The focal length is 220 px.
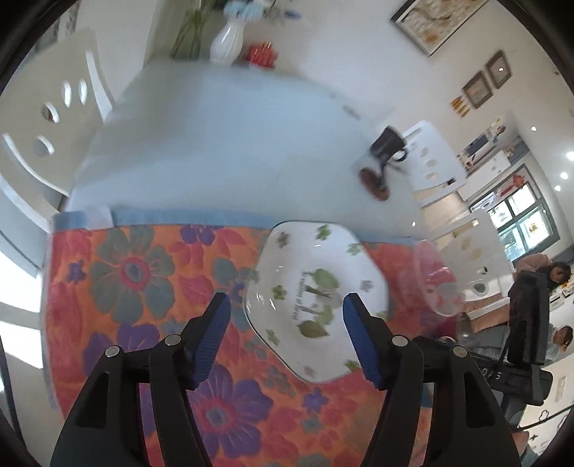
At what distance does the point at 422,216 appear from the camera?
543 millimetres

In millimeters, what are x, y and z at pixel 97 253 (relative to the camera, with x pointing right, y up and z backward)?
(-194, -14, -167)

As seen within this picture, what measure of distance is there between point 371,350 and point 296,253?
197 millimetres

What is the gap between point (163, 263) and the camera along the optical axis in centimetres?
20.1

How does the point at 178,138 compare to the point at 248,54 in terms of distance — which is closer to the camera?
the point at 178,138

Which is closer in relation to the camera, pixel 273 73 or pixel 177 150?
pixel 177 150

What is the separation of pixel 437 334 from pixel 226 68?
0.829 meters

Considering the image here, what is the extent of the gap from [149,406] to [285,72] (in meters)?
0.907

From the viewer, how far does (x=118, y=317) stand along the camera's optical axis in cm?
15.5

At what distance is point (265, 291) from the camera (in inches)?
8.97

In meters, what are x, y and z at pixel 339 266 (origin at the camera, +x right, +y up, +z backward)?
(0.074, -0.036, -0.290)

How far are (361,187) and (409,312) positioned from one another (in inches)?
10.75

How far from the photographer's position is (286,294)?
244 mm

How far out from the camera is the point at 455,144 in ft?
3.632

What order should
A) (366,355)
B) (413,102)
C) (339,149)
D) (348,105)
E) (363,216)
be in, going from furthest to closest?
(413,102) → (348,105) → (339,149) → (363,216) → (366,355)

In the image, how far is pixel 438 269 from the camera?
34.7cm

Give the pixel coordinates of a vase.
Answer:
(226,43)

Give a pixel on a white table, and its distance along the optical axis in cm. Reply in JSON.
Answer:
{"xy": [222, 143], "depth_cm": 32.7}

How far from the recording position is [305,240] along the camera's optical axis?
0.271 metres
